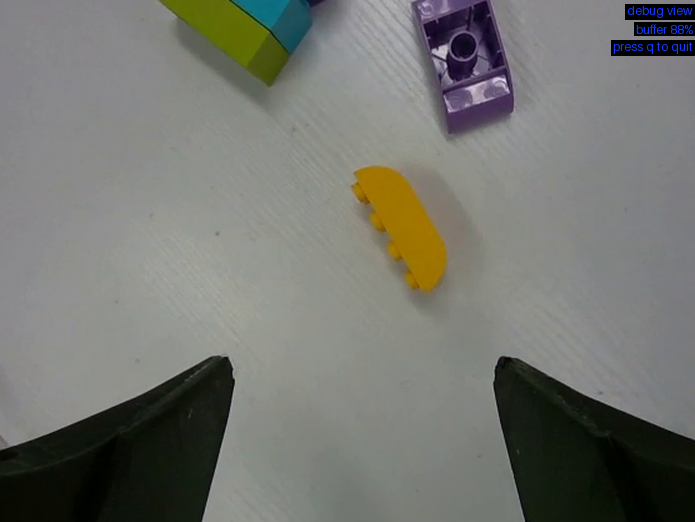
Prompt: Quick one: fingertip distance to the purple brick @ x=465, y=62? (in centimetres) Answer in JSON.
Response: {"estimate_cm": 14.9}

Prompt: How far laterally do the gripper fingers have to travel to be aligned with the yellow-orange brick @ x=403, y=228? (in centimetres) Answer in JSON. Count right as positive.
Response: {"right_cm": 1.8}

